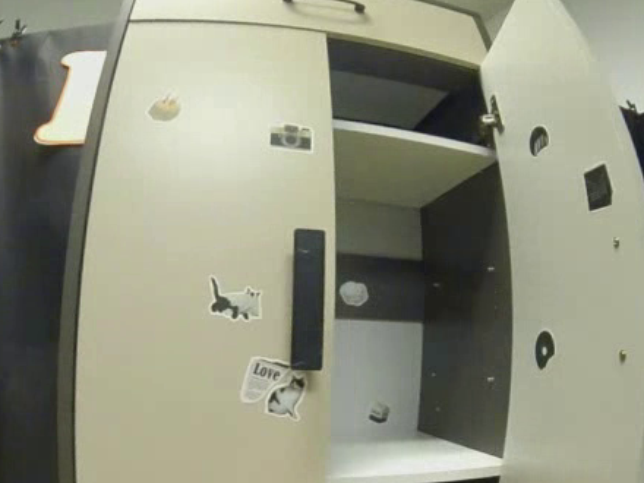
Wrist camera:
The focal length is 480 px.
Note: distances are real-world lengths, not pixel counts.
Measured point to point, pixel (x=82, y=85) and pixel (x=606, y=477) are one hundred ten centimetres apart.
Measured point to point, pixel (x=501, y=49) and pixel (x=414, y=360) are fifty-seven centimetres apart.
Measured point to point, pixel (x=451, y=106) and pixel (x=521, y=356) are forty-four centimetres apart.
